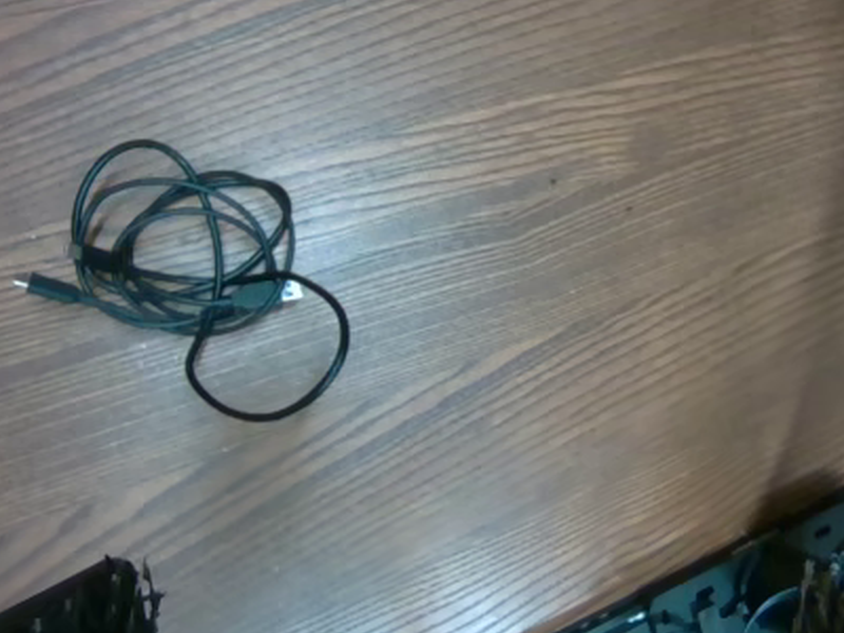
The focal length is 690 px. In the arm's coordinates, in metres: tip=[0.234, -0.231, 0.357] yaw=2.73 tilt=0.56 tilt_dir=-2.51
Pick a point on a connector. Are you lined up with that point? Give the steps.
Connector: at (51, 290)
Spot straight below the gripper: (308, 420)
Gap right in the image ≈ -0.149 m
Gap up in the image ≈ 0.078 m
Image right, in the arm's axes = (cos(yaw), sin(yaw)) = (cos(2.73), sin(2.73)) = (-0.916, 0.400)
Image up, in the arm's axes = (-sin(yaw), cos(yaw)) = (-0.400, -0.916)
Move = gap right × image right + gap up × image up = -0.149 × (-0.916, 0.400) + 0.078 × (-0.400, -0.916) = (0.105, -0.131) m
New position = tip + move = (0.234, -0.231) + (0.105, -0.131) = (0.339, -0.362) m
Length of the move = √(0.105² + (-0.131)²) = 0.168 m
Lined up (within 0.02 m)? 0.168 ≥ 0.02, so no
